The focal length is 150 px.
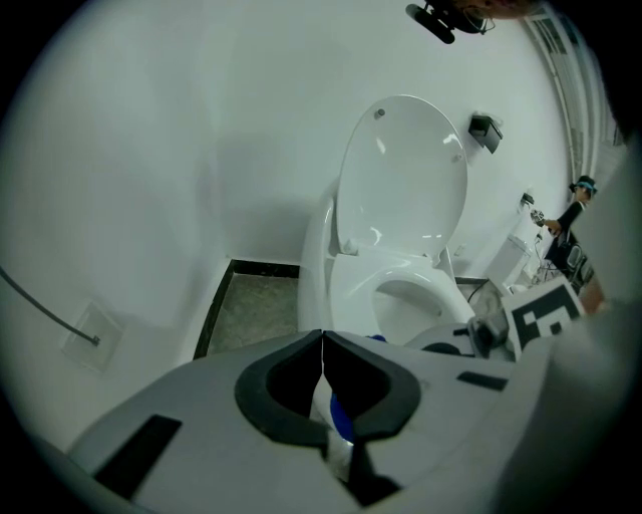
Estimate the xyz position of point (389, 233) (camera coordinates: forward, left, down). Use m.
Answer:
(0.359, -0.174, -0.059)

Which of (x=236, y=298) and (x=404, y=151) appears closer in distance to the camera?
(x=404, y=151)

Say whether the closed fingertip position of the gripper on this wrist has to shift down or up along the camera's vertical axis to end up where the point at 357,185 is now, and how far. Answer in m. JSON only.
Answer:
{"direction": "up", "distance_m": 0.205}

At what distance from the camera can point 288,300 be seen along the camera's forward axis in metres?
0.690

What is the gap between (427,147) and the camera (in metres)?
0.275

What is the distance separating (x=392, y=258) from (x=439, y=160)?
0.290 meters

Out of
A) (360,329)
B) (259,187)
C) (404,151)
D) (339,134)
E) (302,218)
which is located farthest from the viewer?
(302,218)

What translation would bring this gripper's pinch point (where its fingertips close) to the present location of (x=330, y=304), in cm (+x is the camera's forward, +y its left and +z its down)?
(12.2, -0.8, 2.2)

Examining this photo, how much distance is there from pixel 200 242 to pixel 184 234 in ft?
0.328

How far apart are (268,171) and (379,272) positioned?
513 mm

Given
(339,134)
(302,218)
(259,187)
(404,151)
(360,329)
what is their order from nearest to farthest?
(360,329) < (404,151) < (339,134) < (259,187) < (302,218)

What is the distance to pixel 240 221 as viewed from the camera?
1.972 feet

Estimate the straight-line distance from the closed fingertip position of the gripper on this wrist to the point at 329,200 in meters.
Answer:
0.261

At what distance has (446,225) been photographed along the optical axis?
35.1 centimetres

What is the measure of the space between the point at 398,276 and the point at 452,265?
1128 millimetres

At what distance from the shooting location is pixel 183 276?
354 millimetres

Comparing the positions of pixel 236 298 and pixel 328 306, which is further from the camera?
pixel 236 298

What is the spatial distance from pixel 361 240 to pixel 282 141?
444mm

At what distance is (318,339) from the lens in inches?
3.82

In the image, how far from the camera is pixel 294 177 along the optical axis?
52.9 centimetres

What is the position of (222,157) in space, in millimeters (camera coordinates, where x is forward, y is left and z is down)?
(437, 358, -365)

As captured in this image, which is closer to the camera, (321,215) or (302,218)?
(321,215)

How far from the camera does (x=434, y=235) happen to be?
14.37 inches

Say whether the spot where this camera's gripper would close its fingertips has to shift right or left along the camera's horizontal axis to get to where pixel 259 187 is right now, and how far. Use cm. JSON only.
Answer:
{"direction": "left", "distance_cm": 24.4}

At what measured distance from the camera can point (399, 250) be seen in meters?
0.376

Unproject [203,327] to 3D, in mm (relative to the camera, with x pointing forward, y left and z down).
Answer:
(415, 401, 243)

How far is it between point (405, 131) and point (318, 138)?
0.311 meters
